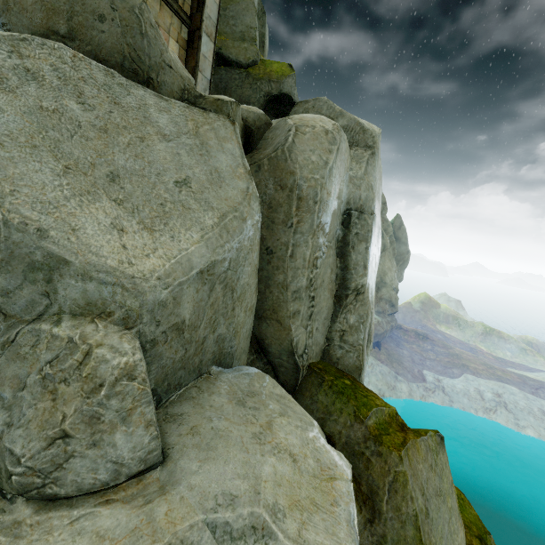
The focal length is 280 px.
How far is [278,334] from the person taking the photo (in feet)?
23.6

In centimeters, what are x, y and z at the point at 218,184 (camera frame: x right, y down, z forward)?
(-88, -142, 461)

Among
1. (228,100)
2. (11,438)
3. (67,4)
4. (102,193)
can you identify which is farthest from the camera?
(228,100)

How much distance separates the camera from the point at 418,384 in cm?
4277

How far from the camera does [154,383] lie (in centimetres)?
341

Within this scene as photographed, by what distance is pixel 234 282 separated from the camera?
469cm

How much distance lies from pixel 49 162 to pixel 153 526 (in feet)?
12.1

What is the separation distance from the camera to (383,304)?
2019 inches

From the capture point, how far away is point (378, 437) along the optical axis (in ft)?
20.8

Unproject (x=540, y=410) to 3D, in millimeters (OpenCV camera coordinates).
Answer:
(37377, 19182, 39675)

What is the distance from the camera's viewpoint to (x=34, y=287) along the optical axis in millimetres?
2735

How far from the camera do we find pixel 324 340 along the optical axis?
28.1ft

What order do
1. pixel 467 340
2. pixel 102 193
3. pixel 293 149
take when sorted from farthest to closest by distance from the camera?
pixel 467 340 → pixel 293 149 → pixel 102 193

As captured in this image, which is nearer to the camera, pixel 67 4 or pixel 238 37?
pixel 67 4

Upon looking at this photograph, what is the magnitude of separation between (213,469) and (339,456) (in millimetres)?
1870

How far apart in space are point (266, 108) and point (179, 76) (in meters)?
7.98

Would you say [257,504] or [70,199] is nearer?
[257,504]

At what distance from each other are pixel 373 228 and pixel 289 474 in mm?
7720

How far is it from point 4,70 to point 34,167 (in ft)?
3.66

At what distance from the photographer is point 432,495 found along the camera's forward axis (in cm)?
635

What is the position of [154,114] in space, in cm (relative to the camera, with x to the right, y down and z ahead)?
(-177, -237, 426)

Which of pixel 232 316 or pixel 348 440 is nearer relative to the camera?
pixel 232 316

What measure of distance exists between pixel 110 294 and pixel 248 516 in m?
2.46
